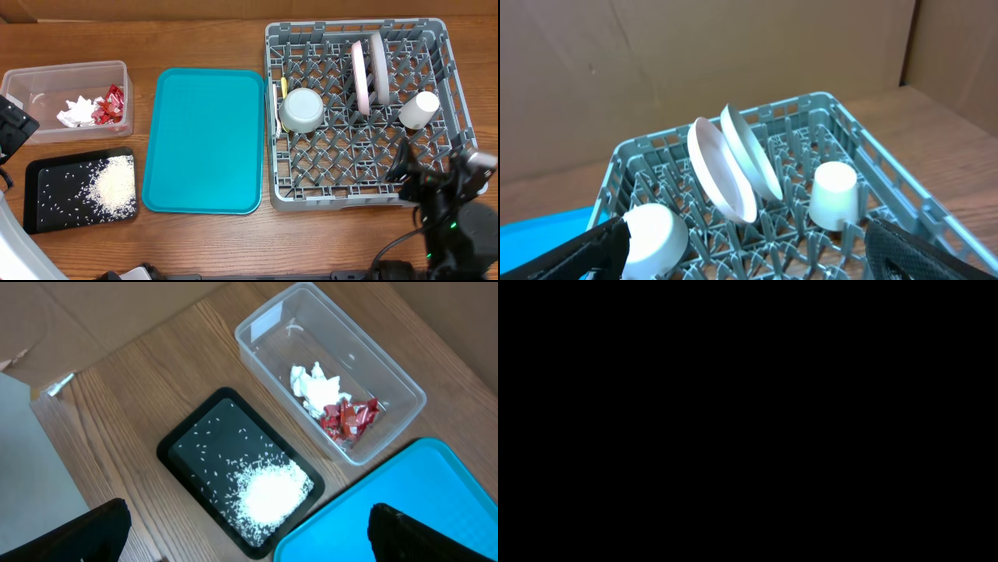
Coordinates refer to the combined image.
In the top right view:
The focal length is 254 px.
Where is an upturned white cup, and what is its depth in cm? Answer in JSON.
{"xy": [835, 193], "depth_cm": 34.7}
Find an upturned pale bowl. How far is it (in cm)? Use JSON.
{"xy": [655, 232], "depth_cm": 36.3}
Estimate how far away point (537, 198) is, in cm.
62.3
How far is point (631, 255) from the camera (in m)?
0.341
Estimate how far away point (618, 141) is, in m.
0.683
